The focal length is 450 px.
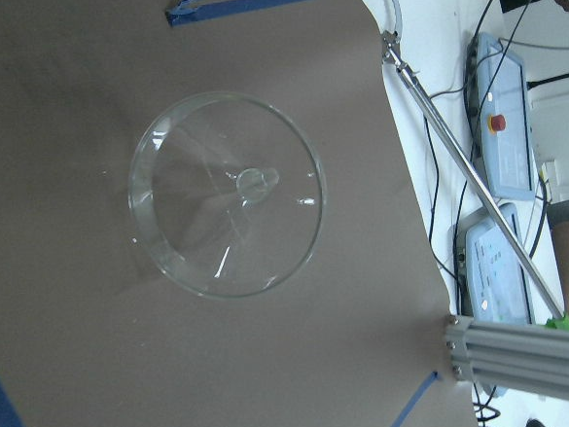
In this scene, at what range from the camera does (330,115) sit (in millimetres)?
396

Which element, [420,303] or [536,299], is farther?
[536,299]

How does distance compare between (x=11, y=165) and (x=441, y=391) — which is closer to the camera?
(x=11, y=165)

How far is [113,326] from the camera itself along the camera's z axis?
0.25 m

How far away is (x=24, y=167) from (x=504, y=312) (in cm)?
81.3

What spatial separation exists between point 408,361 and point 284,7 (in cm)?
35.0

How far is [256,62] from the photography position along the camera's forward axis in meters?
0.34

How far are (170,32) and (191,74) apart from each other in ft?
0.09

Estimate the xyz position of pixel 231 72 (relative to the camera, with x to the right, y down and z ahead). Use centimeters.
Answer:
(-3.8, -10.1, 32.5)

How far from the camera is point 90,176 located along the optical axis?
0.25m

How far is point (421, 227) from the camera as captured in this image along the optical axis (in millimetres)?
485

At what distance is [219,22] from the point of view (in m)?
0.32

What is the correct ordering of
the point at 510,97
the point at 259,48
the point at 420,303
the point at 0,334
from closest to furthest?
the point at 0,334 < the point at 259,48 < the point at 420,303 < the point at 510,97

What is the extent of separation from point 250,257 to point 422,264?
0.23 m

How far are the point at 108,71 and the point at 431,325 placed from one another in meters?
0.40

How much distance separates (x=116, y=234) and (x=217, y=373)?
11.5 centimetres

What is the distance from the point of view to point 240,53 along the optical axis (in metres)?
0.33

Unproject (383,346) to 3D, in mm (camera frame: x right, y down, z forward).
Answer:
(94, 126, 428)

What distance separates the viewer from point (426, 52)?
734mm

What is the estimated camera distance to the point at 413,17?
2.342 feet

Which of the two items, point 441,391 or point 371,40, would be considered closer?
point 371,40

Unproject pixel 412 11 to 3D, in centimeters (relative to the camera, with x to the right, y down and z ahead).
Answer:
(20.1, -31.7, 71.3)

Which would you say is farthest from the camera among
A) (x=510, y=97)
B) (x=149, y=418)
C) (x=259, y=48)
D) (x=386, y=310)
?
(x=510, y=97)
